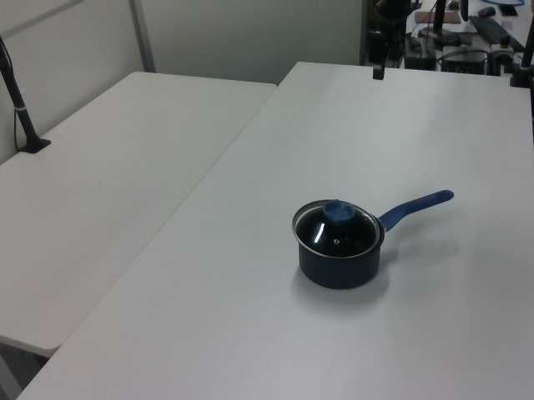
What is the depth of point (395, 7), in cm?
94.0
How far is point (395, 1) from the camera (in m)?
0.933
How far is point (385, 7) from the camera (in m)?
0.944
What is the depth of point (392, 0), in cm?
93.2
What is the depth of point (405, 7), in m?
0.949
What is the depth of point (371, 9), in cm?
97.4
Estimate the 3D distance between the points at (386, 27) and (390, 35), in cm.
2.6
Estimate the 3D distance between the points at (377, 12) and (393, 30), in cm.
5.0
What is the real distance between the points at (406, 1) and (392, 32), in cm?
6.4
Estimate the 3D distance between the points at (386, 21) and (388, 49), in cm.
5.4
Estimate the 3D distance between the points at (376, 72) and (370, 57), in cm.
4.1
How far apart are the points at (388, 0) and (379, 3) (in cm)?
1.9
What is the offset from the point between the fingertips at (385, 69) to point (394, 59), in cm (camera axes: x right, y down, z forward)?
2.4, -2.8, 2.5
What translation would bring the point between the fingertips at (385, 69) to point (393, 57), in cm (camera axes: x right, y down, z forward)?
2.1, -3.1, 2.4
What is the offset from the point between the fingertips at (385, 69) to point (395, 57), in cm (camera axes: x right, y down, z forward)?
2.5, -3.0, 2.2
